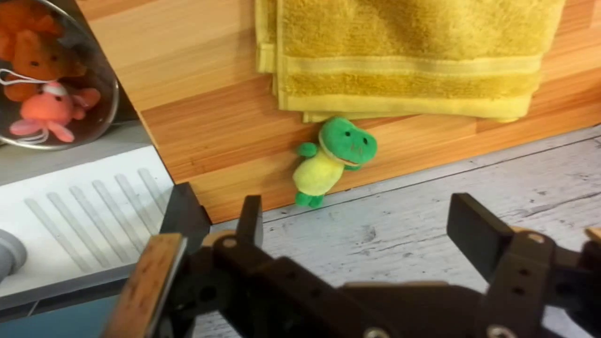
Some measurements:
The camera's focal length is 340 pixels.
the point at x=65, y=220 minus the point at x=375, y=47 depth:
6.8 cm
